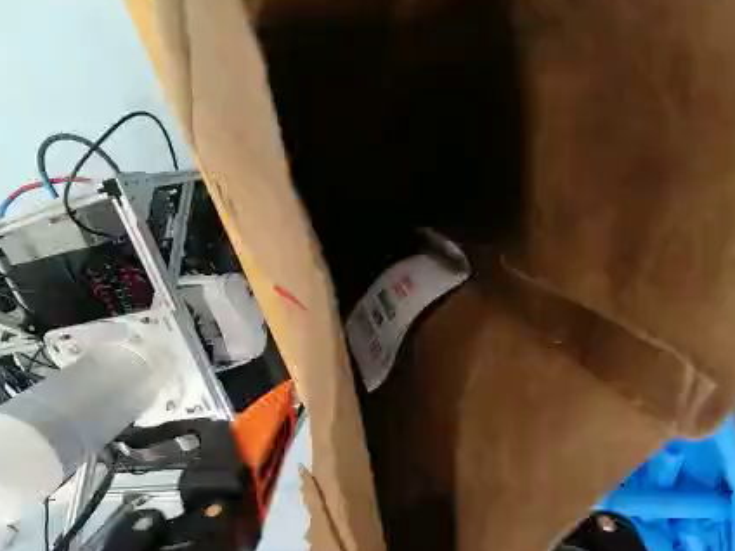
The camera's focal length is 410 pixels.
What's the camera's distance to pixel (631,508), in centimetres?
The depth is 81.3 centimetres.
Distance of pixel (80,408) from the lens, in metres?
I'd say 0.505 metres.
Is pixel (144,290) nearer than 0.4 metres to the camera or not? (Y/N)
N.
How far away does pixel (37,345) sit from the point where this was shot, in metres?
It's about 0.688 metres away.
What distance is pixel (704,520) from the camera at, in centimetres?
Depth: 87.8 centimetres.
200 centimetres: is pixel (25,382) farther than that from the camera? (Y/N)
N.
